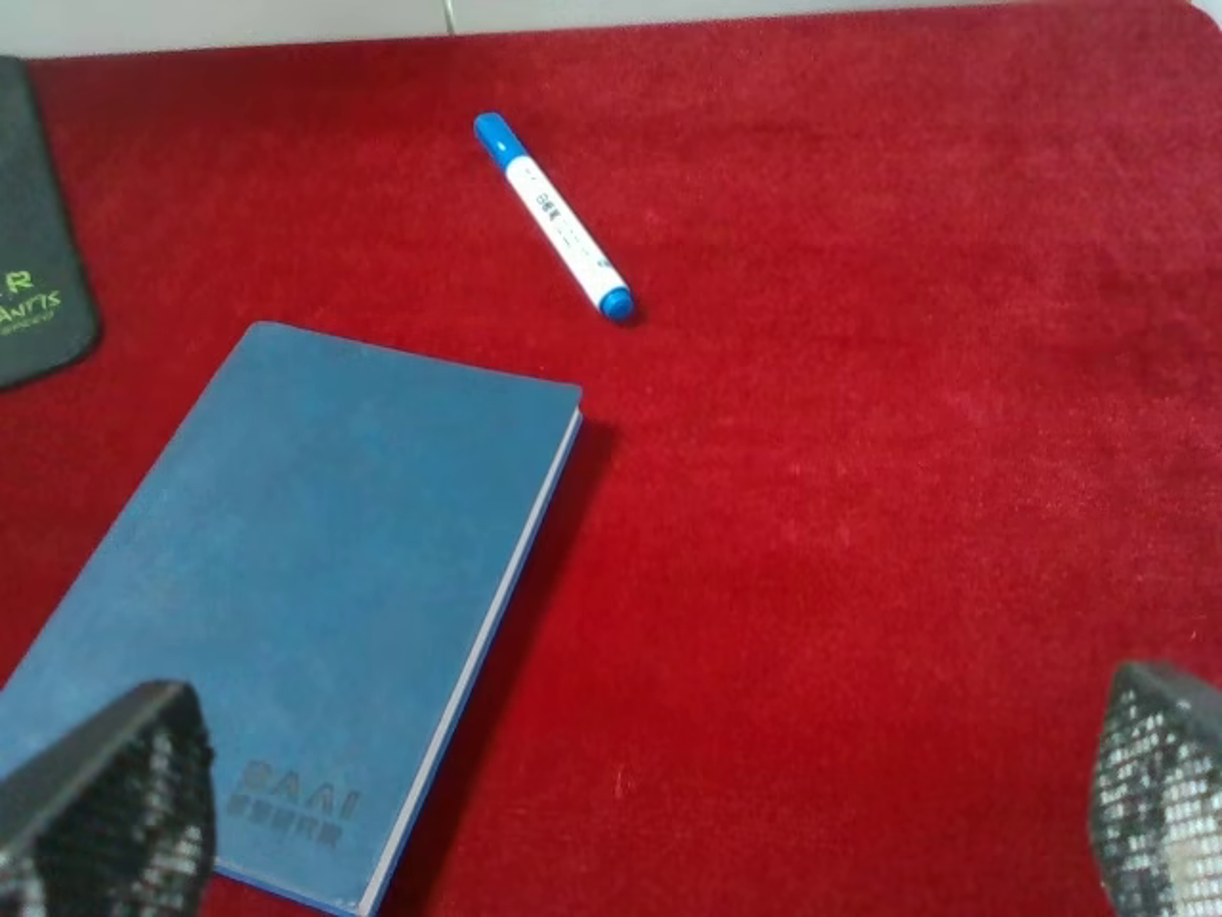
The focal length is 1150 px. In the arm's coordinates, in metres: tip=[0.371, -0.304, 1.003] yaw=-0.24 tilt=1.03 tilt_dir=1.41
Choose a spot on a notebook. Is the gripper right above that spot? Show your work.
Notebook: at (312, 562)
Spot straight below the gripper: below the image
Error right in the image ≈ -0.144 m
Error up in the image ≈ 0.179 m
Image right, in the arm's axes = (cos(yaw), sin(yaw)) = (cos(-0.24), sin(-0.24)) = (0.971, -0.238)
Image up, in the arm's axes = (-sin(yaw), cos(yaw)) = (0.238, 0.971)
Move = error right · image right + error up · image up = -0.144 · (0.971, -0.238) + 0.179 · (0.238, 0.971) = (-0.097, 0.208) m
Target = tip + move = (0.371, -0.304) + (-0.097, 0.208) = (0.274, -0.096) m
Length of the move = √((-0.097)² + 0.208²) = 0.230 m
Lined up (within 0.02 m)? 0.230 ≥ 0.02, so no
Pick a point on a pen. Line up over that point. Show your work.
Pen: at (554, 214)
Spot straight below the gripper: below the image
Error right in the image ≈ -0.058 m
Error up in the image ≈ 0.362 m
Image right, in the arm's axes = (cos(yaw), sin(yaw)) = (cos(-0.24), sin(-0.24)) = (0.971, -0.238)
Image up, in the arm's axes = (-sin(yaw), cos(yaw)) = (0.238, 0.971)
Move = error right · image right + error up · image up = -0.058 · (0.971, -0.238) + 0.362 · (0.238, 0.971) = (0.030, 0.365) m
Target = tip + move = (0.371, -0.304) + (0.030, 0.365) = (0.401, 0.061) m
Length of the move = √(0.030² + 0.365²) = 0.366 m
Lined up already (within 0.02 m)? 0.366 ≥ 0.02, so no
